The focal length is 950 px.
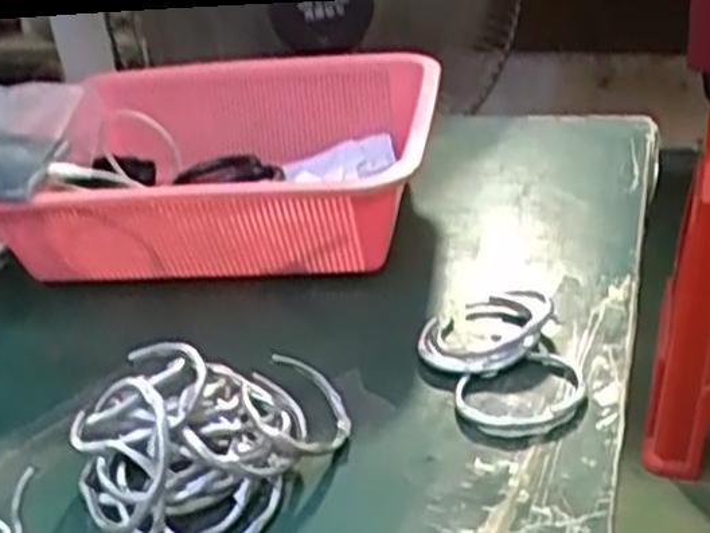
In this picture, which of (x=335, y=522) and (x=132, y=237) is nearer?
(x=335, y=522)

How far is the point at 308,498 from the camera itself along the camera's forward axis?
1.433ft

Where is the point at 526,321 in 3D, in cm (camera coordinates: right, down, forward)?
(9.3, 3.0, 51.5)

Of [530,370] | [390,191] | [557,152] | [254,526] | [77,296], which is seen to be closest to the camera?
[254,526]

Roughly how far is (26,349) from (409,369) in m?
0.236

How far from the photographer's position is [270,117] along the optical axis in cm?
70.2

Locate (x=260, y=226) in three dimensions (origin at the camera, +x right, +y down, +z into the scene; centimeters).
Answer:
(-5.5, -2.3, 55.6)

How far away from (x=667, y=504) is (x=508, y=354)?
93.9 cm

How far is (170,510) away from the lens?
428mm

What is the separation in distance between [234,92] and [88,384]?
0.856 feet

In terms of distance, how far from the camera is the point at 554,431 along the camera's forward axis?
0.454m

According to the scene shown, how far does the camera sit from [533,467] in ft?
1.432

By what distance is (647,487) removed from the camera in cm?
132.9

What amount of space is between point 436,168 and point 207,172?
165 millimetres

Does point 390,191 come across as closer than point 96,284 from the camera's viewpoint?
Yes

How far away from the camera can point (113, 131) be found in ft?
2.365

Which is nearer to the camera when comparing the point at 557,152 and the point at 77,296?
the point at 77,296

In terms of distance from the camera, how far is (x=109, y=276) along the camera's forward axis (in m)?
0.605

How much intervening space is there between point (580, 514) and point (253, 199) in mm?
247

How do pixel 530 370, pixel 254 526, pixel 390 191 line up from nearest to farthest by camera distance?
1. pixel 254 526
2. pixel 530 370
3. pixel 390 191

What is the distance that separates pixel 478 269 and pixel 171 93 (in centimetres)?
27.4

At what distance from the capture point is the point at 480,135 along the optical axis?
0.716 meters

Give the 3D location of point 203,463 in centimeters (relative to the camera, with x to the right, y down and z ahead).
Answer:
(-6.7, 8.7, 42.0)
